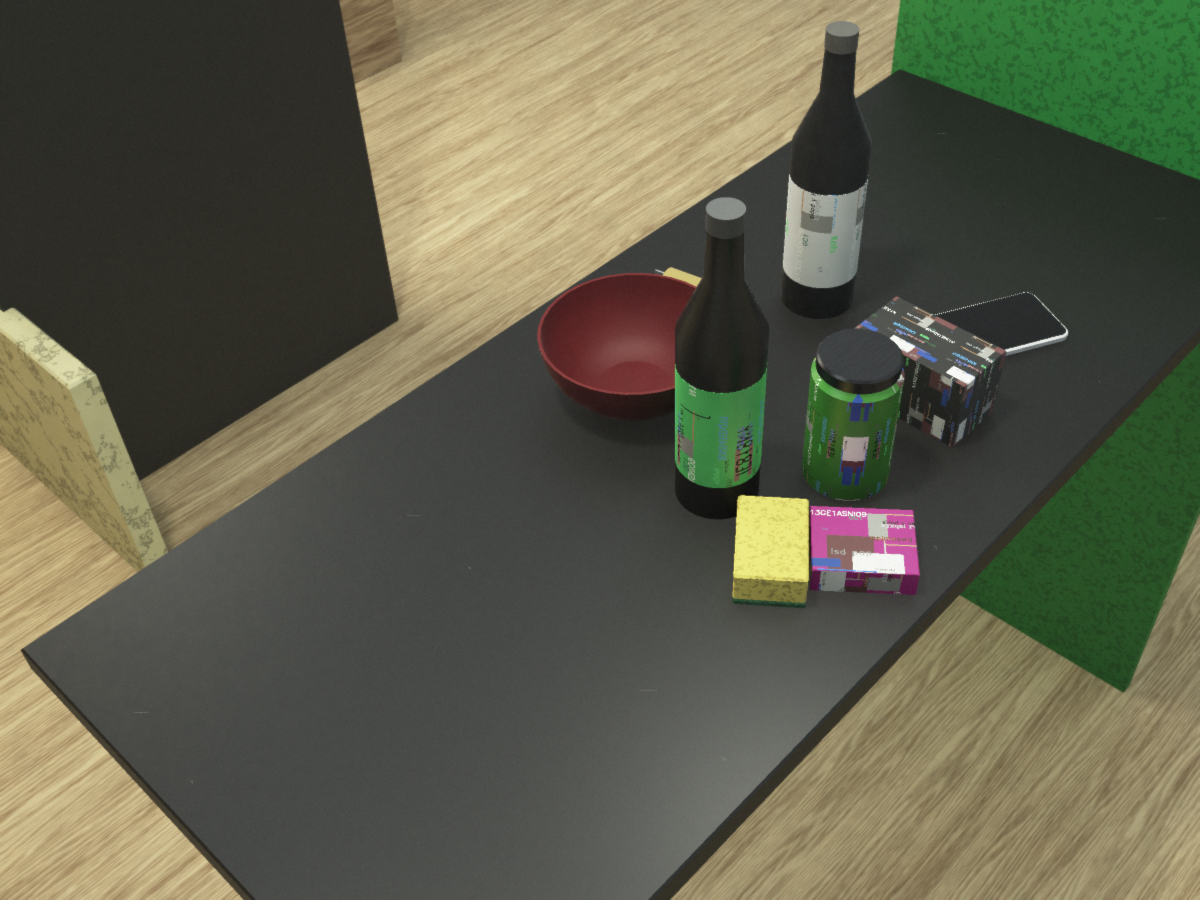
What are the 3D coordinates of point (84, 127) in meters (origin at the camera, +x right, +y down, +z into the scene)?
(-0.811, -0.508, 2.064)

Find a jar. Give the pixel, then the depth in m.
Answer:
[852, 414], 1.094 m

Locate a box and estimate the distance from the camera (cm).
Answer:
[940, 370], 117.8 cm

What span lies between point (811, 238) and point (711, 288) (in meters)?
0.31

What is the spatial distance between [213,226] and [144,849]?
3.497 ft

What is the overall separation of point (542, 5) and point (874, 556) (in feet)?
10.25

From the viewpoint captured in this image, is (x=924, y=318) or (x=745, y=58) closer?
(x=924, y=318)

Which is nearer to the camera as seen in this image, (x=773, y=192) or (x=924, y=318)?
(x=924, y=318)

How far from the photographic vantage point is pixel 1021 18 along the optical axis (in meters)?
1.56

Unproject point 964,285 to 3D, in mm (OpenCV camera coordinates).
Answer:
(386, -174, 1390)

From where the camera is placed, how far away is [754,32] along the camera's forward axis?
3.68 meters

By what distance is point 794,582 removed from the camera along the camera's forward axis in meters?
1.06

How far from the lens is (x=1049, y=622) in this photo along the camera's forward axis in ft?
6.87

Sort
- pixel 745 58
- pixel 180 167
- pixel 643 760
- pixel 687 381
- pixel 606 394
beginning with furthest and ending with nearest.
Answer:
1. pixel 745 58
2. pixel 180 167
3. pixel 606 394
4. pixel 687 381
5. pixel 643 760

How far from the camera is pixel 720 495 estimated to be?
44.94 inches

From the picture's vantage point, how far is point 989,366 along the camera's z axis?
1.18 meters

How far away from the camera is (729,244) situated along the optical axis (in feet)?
3.23

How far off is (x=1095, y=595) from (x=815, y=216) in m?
1.00

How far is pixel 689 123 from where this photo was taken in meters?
3.35
